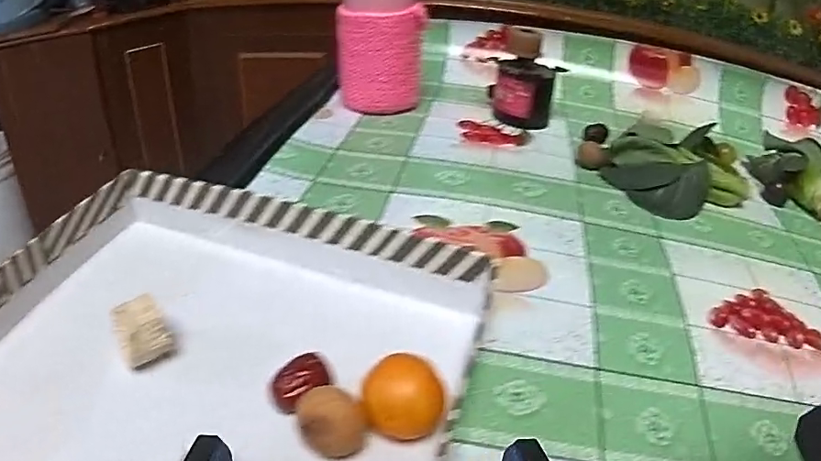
Which vertical edge of the frame is the closest one to the white tray at pixel (150, 265), left or right?
[a] left
[b] right
[a]
Would a small pan to the right move the white tray at pixel (150, 265) closer to the edge of the picture?
[a] yes
[b] no
[a]
